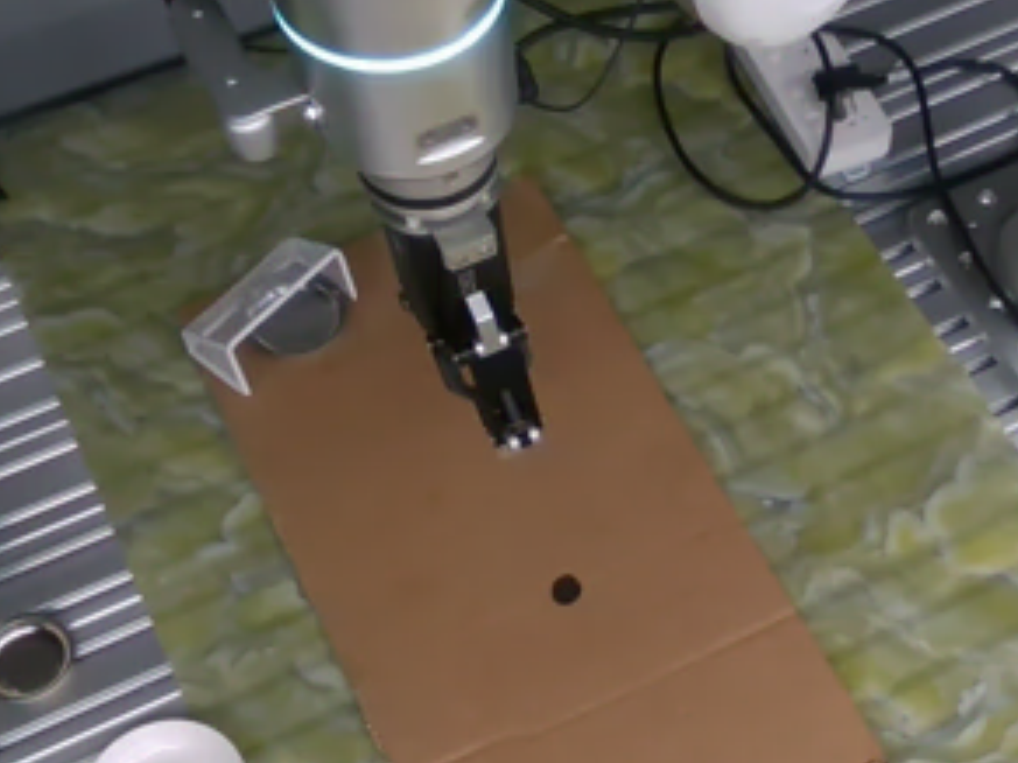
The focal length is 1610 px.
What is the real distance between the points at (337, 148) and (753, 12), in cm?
22.0
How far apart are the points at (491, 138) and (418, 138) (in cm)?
3.9
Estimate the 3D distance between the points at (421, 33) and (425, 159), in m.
0.075
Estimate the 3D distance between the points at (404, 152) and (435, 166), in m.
0.017
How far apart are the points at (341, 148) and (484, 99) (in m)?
0.072
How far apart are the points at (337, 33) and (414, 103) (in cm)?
4.7
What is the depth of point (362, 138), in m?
0.721
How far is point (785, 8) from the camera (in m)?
0.640
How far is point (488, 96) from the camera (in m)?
0.723
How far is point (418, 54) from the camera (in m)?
0.675
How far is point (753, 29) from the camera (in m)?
0.643
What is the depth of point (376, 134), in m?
0.716
